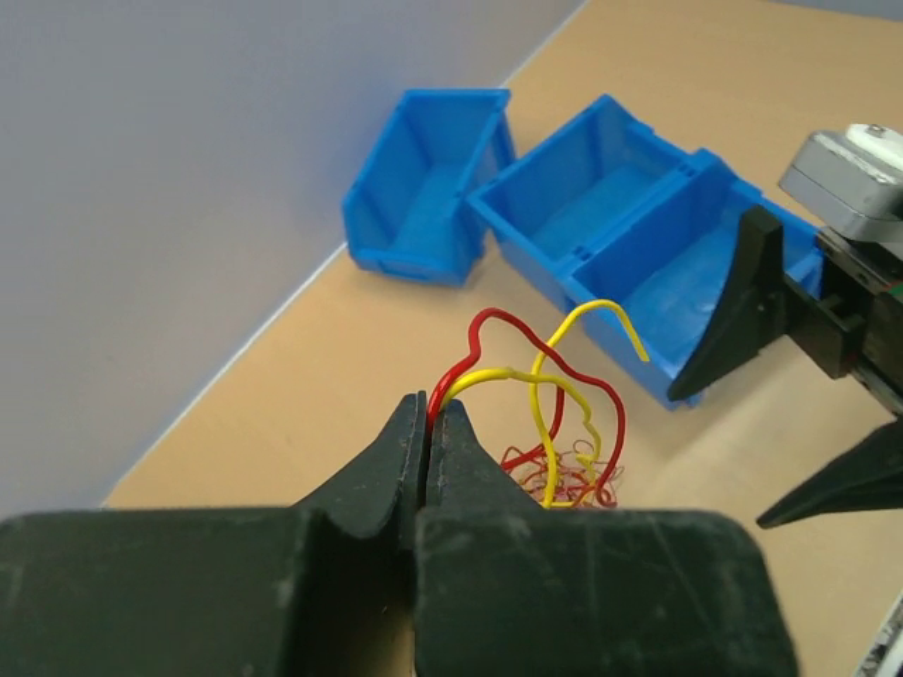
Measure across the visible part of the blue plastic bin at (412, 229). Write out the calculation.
Actual size ≈ 24.9 cm
Edges: (397, 276), (457, 91)
Apparent size = √((457 − 397)² + (276 − 91)²) = 194 px
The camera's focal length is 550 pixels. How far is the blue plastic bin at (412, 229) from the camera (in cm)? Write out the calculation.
Distance from the camera = focal length × actual size ÷ apparent size = 550 × 24.9 ÷ 194 = 70.6 cm
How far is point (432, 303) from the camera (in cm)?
69.2
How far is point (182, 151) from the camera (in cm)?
57.4
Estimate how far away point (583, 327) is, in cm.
60.4
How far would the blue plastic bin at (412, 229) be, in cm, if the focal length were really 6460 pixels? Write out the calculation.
Distance from the camera = focal length × actual size ÷ apparent size = 6460 × 24.9 ÷ 194 = 829.1 cm
